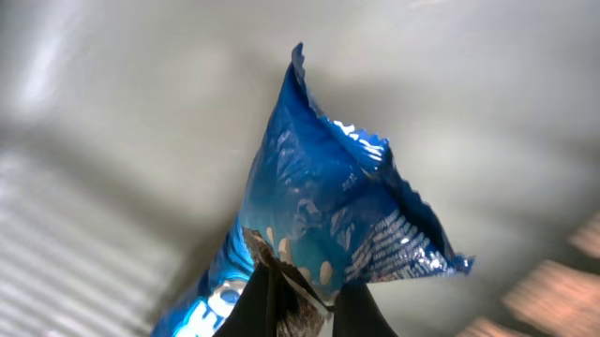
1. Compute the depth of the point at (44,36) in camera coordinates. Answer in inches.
The point at (44,36) sits about 4.8 in away.
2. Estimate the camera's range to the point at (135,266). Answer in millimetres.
Estimated at 158 mm.
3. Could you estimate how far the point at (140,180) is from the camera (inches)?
5.6 in from the camera.
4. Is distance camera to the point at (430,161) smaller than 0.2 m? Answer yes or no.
yes
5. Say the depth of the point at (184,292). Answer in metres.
Depth: 0.159 m.
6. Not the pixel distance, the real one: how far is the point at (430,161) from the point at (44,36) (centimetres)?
Looks like 16.6 cm.
